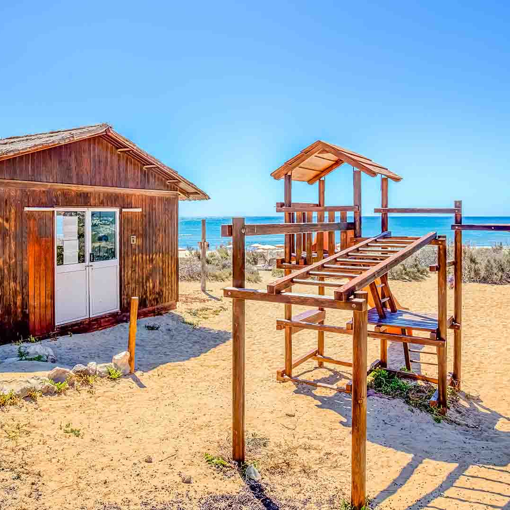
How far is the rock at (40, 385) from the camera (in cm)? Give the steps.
Edges: (30, 377), (55, 394)
Physical size ≈ 36.8 cm
Size in pixels = √((55 − 30)² + (394 − 377)²) = 30 px
Focal length ≈ 470 px
Depth = focal length × physical size / size in pixels = 470 × 36.8 / 30 = 576.5 cm
